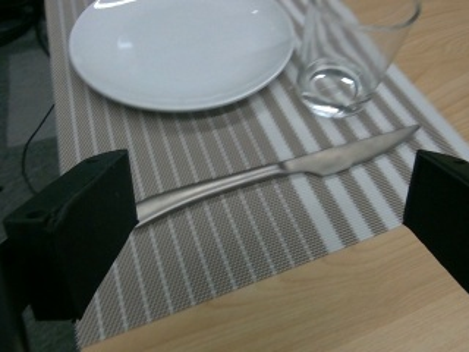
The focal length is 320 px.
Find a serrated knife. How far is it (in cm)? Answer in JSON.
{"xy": [334, 159], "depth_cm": 23.4}
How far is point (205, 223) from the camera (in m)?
0.208
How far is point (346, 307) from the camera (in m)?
0.184
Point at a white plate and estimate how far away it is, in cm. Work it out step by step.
Pixel: (173, 55)
Endpoints: (71, 55), (289, 55)
Size in pixels = 289 − 71 = 218 px
Actual size ≈ 18.6 cm
Depth = focal length × actual size ÷ size in pixels = 320 × 18.6 ÷ 218 = 27.3 cm
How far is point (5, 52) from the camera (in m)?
1.223
